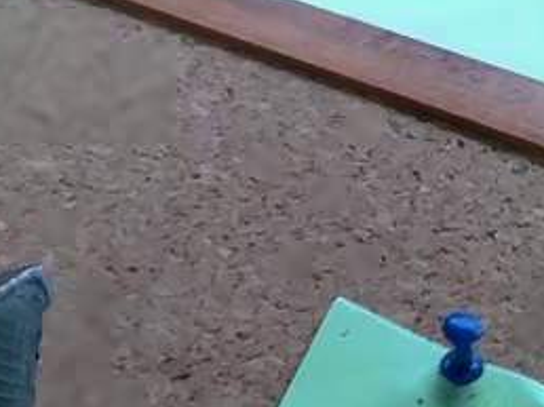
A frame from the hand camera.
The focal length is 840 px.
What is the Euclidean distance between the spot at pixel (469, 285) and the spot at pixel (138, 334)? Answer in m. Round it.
0.06
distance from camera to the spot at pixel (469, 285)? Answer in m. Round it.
0.16
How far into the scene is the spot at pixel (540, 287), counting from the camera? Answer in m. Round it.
0.16
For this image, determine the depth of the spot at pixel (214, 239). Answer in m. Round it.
0.17
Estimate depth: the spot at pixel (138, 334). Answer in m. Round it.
0.15
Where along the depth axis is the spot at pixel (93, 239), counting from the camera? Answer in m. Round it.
0.17
